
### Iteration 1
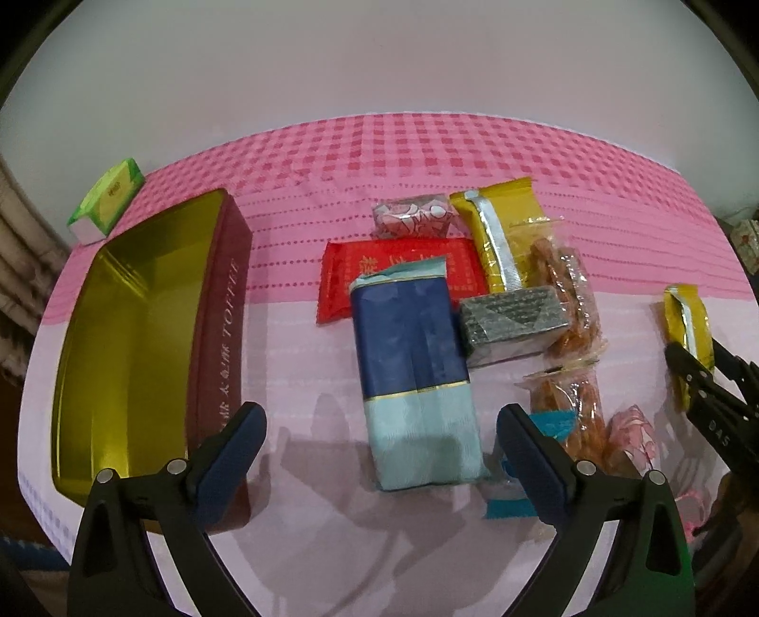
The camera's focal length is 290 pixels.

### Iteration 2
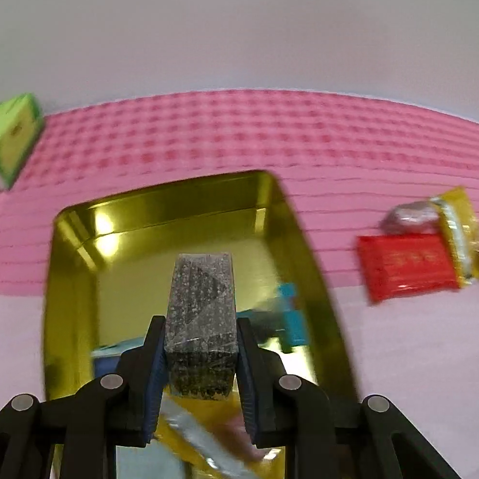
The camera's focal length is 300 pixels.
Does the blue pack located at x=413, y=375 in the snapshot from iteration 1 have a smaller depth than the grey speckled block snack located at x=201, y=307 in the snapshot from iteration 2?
Nope
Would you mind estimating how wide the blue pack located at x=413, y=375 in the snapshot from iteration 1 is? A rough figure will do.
Around 5 centimetres
